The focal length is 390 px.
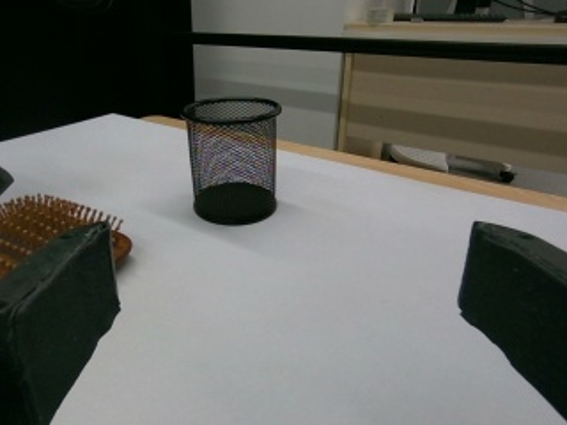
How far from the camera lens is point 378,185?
1.443 feet

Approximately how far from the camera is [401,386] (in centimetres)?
20.7

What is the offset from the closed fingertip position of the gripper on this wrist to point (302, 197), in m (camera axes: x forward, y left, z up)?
(0.295, -0.019, 0.022)

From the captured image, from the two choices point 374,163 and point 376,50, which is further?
point 376,50

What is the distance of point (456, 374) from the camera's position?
216 millimetres

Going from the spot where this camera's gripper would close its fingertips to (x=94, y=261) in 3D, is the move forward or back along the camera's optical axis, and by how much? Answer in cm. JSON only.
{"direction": "back", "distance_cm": 3.5}

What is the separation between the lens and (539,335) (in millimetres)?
78

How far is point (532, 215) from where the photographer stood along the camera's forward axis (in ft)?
1.255

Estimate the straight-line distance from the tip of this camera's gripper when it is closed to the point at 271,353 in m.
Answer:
0.133

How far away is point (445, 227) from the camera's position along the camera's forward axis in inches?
14.12

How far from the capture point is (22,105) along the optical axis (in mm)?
1259

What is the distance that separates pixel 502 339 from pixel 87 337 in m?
0.088

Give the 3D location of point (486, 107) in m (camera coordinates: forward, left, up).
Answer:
(1.319, -0.665, 0.348)

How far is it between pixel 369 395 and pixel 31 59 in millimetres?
1517

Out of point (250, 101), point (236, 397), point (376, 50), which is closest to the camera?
point (236, 397)

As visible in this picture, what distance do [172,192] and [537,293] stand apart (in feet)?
1.229

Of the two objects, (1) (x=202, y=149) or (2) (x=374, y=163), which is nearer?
(1) (x=202, y=149)

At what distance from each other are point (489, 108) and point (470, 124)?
0.076 m

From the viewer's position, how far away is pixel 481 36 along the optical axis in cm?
121.6

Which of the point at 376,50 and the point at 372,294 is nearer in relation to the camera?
the point at 372,294

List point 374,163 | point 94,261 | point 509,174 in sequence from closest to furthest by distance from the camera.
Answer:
point 94,261, point 374,163, point 509,174

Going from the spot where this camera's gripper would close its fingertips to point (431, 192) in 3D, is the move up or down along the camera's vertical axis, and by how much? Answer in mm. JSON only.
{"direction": "up", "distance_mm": 28}

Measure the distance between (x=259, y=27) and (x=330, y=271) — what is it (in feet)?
4.845

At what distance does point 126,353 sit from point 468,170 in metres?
2.099

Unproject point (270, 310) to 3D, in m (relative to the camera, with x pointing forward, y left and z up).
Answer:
(0.254, 0.009, -0.065)

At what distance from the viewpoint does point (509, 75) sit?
1.246 meters

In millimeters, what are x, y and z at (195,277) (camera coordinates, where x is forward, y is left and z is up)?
(282, 65, -48)
